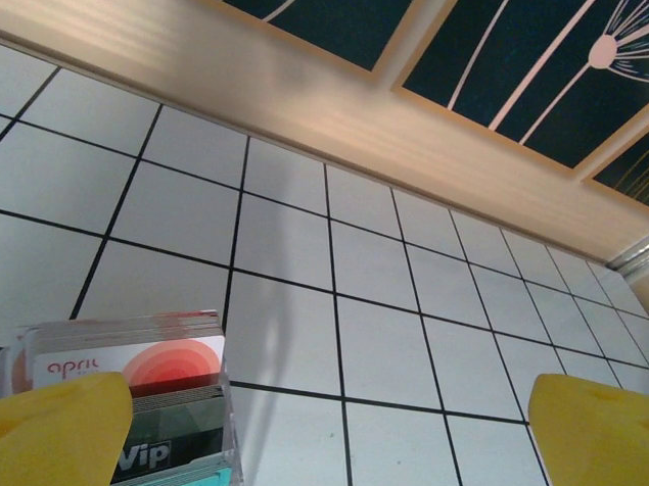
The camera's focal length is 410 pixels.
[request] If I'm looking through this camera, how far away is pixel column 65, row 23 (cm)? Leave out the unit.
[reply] 41.1
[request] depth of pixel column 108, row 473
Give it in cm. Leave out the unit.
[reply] 8.6
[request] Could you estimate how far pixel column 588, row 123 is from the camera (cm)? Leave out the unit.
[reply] 53.9
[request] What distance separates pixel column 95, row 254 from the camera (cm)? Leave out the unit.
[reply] 29.7
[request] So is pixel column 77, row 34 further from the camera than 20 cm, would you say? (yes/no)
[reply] Yes
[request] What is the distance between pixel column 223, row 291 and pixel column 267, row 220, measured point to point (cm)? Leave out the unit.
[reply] 10.1
